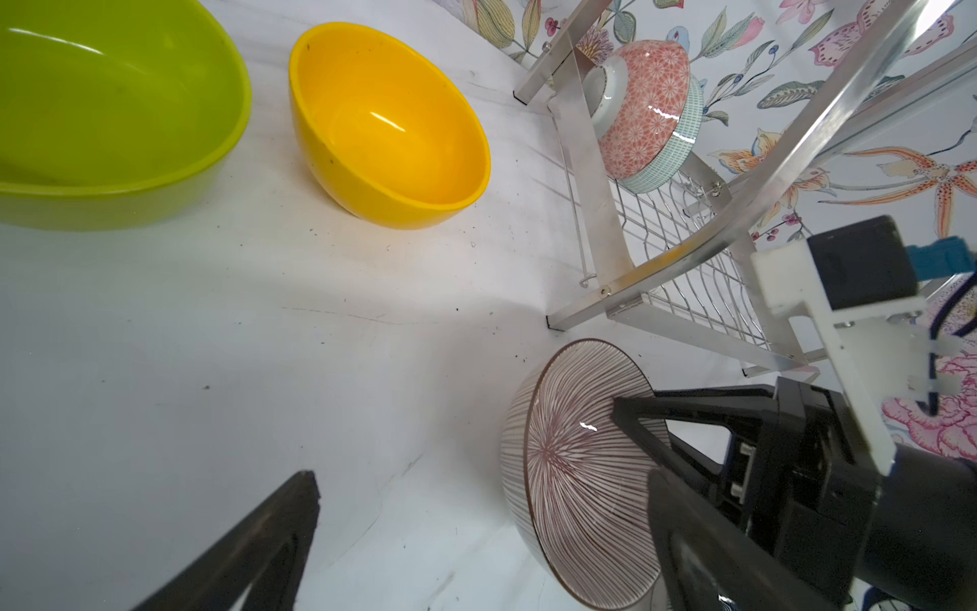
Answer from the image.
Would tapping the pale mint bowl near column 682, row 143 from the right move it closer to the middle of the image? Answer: yes
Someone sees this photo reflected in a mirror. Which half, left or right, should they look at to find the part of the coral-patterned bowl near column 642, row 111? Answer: left
